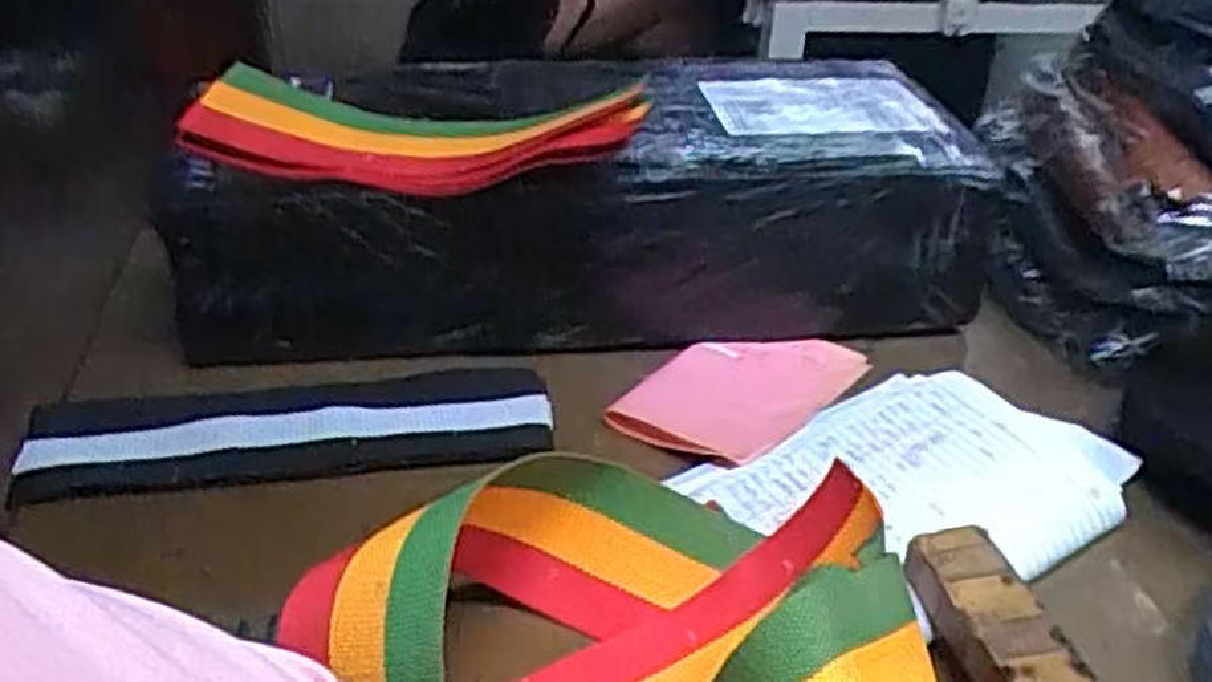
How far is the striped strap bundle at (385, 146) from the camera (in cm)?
61.5
